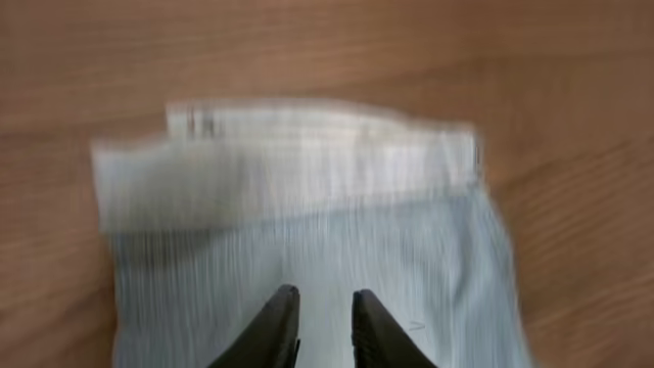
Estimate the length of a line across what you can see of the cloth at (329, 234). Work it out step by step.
Actual span ≈ 27.0 cm
Endpoints: (106, 234), (505, 234)
Apparent span = 505 - 106 = 399 px
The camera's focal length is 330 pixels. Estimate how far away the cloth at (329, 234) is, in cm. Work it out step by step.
Distance from the camera = focal length · actual span / apparent span = 330 · 27.0 / 399 = 22.3 cm
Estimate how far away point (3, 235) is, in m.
0.166
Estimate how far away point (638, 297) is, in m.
0.295
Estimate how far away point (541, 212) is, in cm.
27.1
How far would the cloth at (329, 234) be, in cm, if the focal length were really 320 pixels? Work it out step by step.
Distance from the camera = focal length · actual span / apparent span = 320 · 27.0 / 399 = 21.7 cm
